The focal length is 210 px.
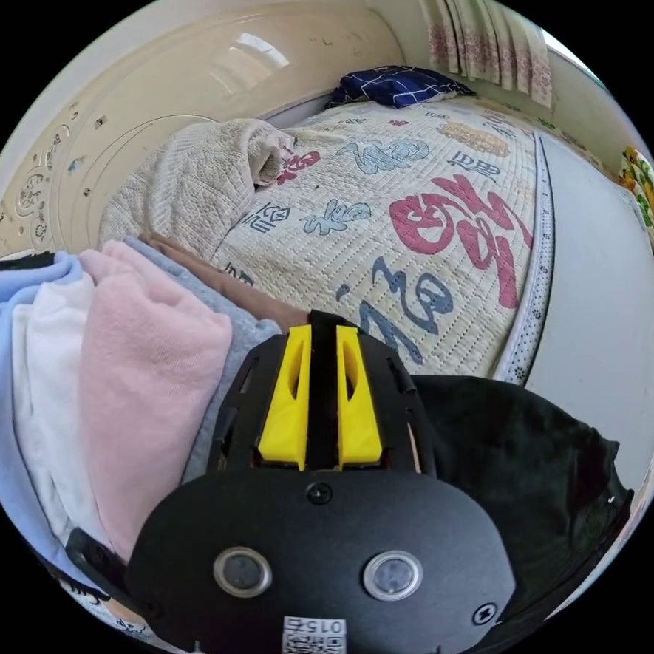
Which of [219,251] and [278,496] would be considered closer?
[278,496]

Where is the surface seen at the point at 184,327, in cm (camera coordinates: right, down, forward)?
(-8.0, 0.0, 10.1)

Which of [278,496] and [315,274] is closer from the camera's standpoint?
[278,496]

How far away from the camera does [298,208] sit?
0.991 ft

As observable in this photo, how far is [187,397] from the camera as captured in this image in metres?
0.110

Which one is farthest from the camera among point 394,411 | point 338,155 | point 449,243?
point 338,155

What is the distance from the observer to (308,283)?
0.809 feet

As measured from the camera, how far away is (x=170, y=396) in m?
0.100

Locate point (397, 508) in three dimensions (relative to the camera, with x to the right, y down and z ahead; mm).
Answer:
(18, 45, 38)

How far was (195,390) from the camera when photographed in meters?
0.114

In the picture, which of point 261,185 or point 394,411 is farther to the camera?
point 261,185

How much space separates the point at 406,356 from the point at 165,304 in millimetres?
199

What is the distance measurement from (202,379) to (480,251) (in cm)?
30.5

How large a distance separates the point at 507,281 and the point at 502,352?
0.087 metres

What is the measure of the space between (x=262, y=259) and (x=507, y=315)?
309mm

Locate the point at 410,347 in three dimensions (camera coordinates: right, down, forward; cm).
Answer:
(8.3, 2.0, 19.6)

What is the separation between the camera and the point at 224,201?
0.286 meters

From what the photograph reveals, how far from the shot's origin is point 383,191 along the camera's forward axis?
0.267 m

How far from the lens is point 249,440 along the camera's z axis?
59mm

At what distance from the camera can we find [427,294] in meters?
0.205

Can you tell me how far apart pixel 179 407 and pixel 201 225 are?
303mm

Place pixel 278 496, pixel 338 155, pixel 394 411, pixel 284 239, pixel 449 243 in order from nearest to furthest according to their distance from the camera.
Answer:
pixel 278 496 < pixel 394 411 < pixel 449 243 < pixel 284 239 < pixel 338 155

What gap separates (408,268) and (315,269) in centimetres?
10.9
